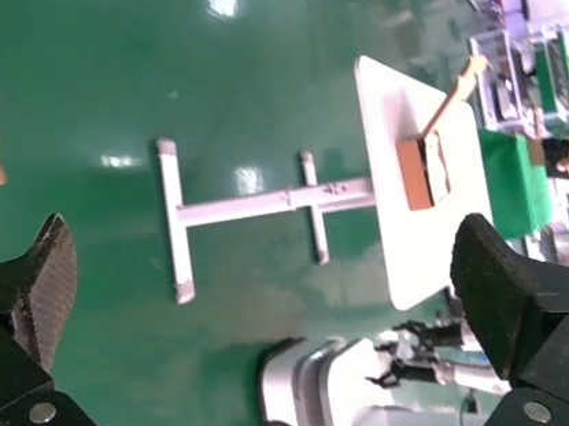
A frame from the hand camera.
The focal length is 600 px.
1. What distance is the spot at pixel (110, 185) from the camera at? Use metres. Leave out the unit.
1.56
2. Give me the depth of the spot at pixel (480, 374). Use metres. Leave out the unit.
1.69
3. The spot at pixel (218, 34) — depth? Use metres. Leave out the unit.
2.13
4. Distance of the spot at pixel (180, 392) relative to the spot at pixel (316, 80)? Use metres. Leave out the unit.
1.66
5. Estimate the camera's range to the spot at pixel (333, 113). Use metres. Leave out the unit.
2.93
